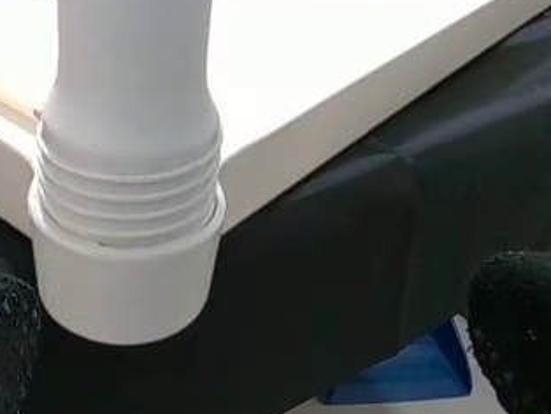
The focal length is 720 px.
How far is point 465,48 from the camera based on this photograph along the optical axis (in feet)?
1.26

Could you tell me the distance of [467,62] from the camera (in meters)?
0.40

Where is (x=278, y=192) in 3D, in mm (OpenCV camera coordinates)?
(0, -5, 269)

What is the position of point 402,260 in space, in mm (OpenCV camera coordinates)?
(56, 24, 326)

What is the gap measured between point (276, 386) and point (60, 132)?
0.17 m

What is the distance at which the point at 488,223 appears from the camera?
0.36 metres

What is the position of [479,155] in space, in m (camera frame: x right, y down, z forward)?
(0.091, -0.023, 0.333)

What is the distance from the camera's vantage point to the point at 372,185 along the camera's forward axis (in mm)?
296

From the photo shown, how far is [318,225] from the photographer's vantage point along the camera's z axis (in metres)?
0.28

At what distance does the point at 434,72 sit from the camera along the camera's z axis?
1.178 feet

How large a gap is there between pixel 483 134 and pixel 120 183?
0.21 m

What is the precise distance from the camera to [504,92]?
373 mm

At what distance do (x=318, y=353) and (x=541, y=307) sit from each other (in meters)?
0.23

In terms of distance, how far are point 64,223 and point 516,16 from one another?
341 millimetres

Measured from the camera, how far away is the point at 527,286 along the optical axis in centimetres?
9.4

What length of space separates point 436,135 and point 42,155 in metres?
0.19

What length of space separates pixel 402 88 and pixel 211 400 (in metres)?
0.16

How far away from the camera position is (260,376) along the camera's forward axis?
0.30 metres
